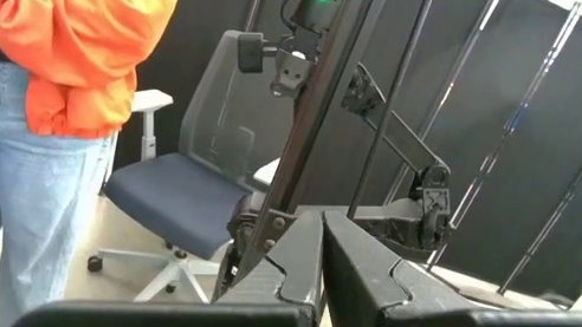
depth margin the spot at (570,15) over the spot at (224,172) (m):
0.30
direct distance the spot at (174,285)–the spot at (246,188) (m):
0.48
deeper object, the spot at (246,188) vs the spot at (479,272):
spot at (479,272)
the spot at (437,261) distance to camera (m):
2.39
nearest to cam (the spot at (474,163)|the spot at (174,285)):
spot at (174,285)
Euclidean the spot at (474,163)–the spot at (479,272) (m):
0.75
